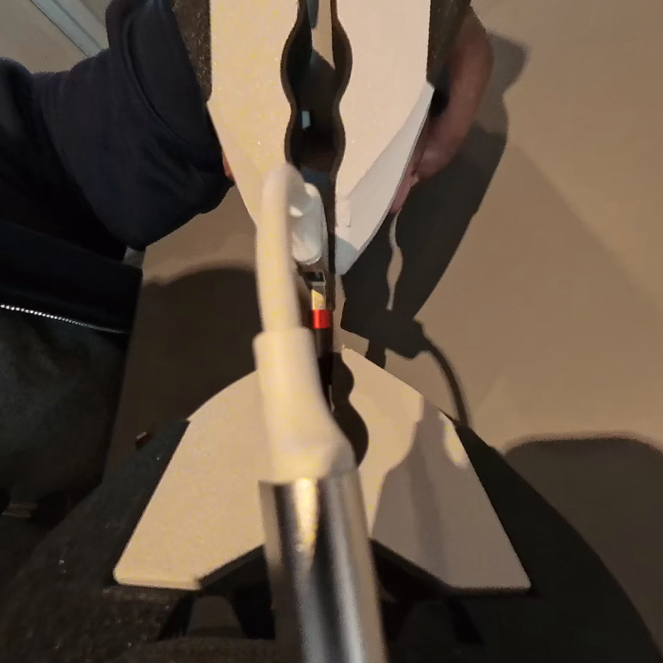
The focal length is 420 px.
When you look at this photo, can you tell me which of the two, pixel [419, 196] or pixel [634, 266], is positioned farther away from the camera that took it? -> Pixel [419, 196]
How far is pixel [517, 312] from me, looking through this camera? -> Roughly 161 mm
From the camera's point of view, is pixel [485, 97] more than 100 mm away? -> Yes
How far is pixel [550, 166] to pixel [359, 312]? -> Roughly 96 mm
